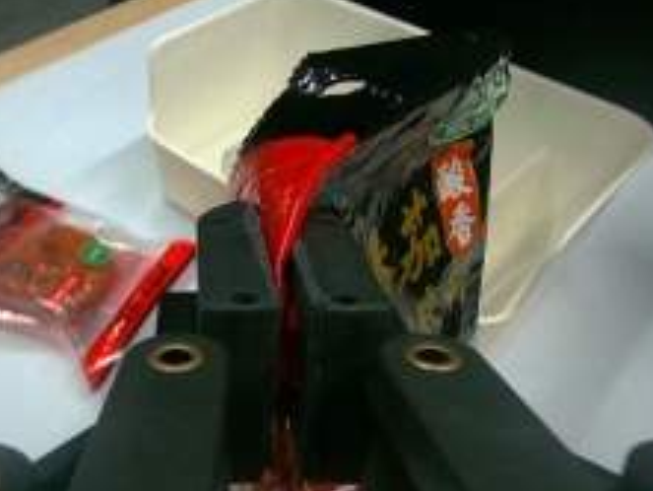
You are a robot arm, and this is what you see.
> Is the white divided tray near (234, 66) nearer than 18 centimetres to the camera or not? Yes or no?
no
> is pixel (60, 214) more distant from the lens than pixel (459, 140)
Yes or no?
yes
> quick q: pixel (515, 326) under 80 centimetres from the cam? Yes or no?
yes
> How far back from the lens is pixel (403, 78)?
approximately 14.7 centimetres
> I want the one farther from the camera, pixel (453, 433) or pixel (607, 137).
pixel (607, 137)
